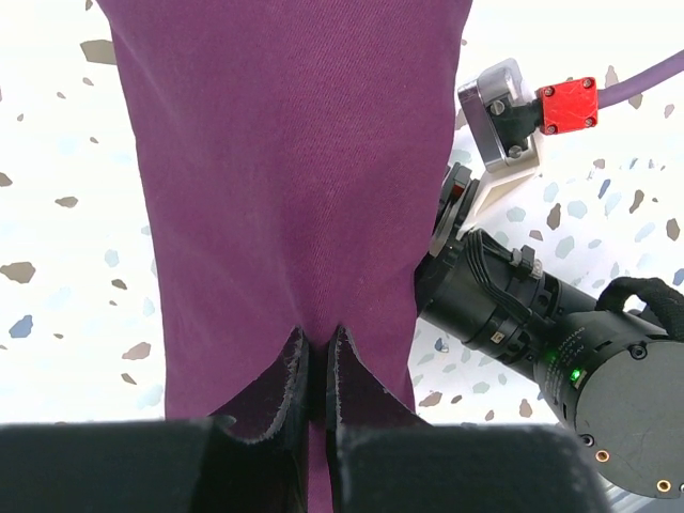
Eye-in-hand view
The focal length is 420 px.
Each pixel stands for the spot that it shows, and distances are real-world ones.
| point x=562, y=381 to point x=579, y=405 dist | 0.018 m. |
| point x=579, y=405 depth value | 0.148 m. |
| camera range gap point x=581, y=201 over point x=562, y=381 | 0.158 m. |
| point x=97, y=340 depth estimate | 0.282 m. |
